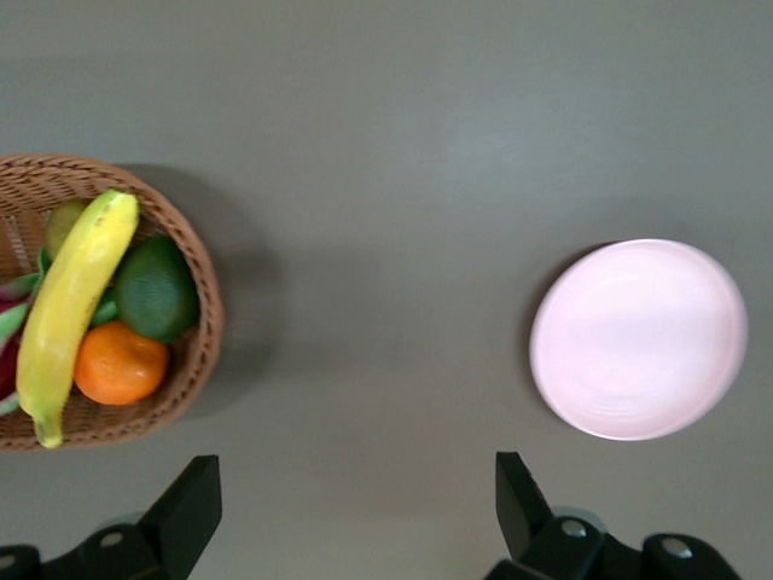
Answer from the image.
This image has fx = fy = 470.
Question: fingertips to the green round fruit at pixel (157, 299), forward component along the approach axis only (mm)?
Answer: 220 mm

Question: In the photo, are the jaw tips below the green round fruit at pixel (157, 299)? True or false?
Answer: True

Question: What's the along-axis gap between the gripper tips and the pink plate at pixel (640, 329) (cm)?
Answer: 29 cm

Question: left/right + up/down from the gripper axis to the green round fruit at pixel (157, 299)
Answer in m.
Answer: Left 0.18 m, up 0.03 m

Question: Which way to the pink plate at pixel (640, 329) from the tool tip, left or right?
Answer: Right

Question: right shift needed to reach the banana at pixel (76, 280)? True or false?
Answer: False

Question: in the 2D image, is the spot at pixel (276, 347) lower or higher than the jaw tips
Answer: Higher

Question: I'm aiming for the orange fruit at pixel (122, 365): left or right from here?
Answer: Left

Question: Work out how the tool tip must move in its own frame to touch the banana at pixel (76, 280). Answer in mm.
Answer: Left 230 mm, up 45 mm, forward 205 mm

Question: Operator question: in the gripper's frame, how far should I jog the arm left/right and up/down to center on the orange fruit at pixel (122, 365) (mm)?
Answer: Left 211 mm, down 28 mm

